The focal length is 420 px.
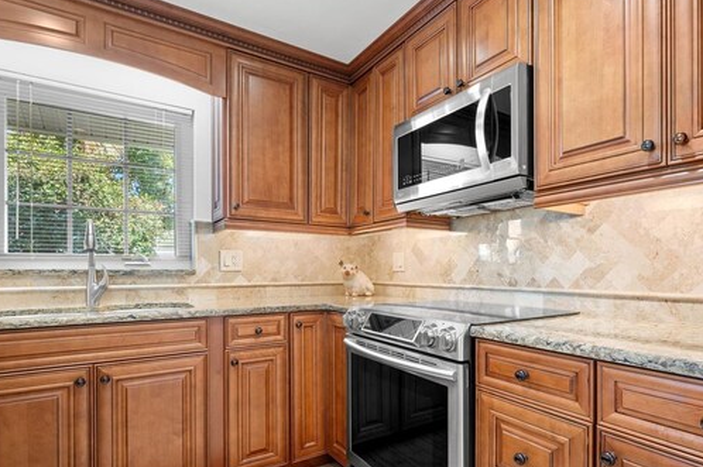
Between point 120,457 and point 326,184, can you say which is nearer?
point 120,457

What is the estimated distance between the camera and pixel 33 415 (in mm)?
1720

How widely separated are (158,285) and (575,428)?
223 cm

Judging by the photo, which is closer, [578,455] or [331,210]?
[578,455]

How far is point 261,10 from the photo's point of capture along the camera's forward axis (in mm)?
2304

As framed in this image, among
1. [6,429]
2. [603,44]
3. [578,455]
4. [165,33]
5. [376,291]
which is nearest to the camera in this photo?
[578,455]

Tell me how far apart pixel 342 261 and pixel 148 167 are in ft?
4.28

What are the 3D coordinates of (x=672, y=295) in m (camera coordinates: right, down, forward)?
(1.13, 0.22, 1.37)

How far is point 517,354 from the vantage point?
1.22 meters

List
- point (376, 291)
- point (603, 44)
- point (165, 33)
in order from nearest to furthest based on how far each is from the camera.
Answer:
point (603, 44) → point (165, 33) → point (376, 291)

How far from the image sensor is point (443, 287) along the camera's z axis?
2370 millimetres

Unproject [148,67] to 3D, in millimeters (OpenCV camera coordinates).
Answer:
(-1022, -841, 2310)

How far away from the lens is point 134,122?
8.52ft

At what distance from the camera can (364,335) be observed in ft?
6.12

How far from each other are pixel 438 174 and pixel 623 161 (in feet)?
2.60

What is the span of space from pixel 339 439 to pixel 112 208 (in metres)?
1.80

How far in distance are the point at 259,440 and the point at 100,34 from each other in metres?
2.15

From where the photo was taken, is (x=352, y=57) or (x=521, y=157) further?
(x=352, y=57)

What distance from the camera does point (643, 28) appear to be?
1233 millimetres

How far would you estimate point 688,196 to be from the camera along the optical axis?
54.0 inches

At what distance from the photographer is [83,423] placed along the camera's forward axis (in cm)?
179

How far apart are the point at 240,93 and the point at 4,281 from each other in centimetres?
150

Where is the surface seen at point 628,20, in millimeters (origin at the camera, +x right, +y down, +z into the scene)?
(860, -657, 1272)
